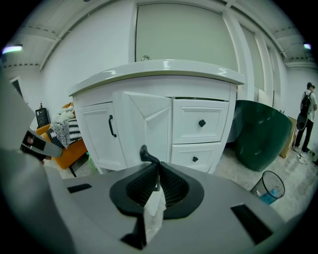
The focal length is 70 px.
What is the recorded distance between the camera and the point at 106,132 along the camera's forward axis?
0.39m

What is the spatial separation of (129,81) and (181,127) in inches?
12.55

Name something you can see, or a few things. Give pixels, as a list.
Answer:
- black door handle (146, 153)

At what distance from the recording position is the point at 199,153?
38.6cm

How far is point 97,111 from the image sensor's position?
13.52 inches

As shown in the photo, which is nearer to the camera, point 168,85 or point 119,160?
point 168,85

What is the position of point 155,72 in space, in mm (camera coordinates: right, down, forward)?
(-12, -207, 254)

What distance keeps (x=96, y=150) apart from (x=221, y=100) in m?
0.84

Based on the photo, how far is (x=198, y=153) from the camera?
388 millimetres

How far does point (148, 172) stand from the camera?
0.08 m

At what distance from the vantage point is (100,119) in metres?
0.36

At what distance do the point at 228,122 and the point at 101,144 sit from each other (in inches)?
30.14

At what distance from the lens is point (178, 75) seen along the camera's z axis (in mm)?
274

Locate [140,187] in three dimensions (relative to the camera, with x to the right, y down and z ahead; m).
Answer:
(-0.019, 0.066, 0.066)

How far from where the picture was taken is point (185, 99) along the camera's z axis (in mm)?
306

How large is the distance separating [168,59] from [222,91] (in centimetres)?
28.4

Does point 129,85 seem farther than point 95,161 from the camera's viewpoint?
No

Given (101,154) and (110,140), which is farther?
(101,154)
